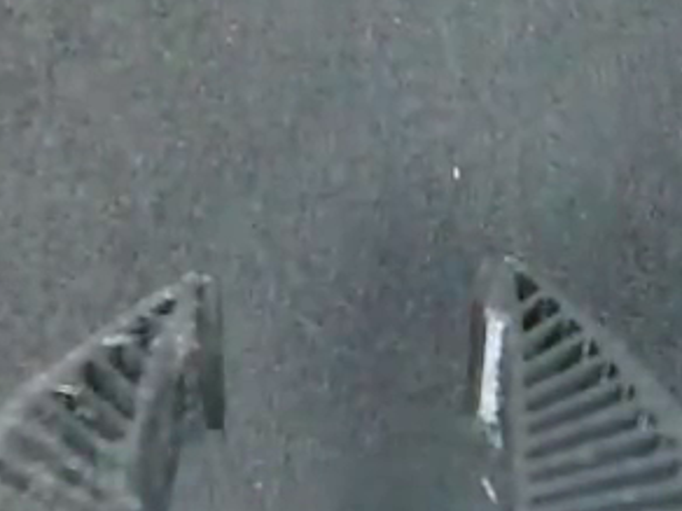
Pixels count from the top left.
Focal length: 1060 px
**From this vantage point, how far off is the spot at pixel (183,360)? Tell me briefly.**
Its depth is about 117 mm.

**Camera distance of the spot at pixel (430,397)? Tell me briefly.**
Close to 169 mm.

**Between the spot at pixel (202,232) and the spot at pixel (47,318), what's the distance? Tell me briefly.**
Best guess: 27 mm.

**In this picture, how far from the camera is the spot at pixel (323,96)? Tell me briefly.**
Depth: 171 mm.

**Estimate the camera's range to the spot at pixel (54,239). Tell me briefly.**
It's 163 mm away.

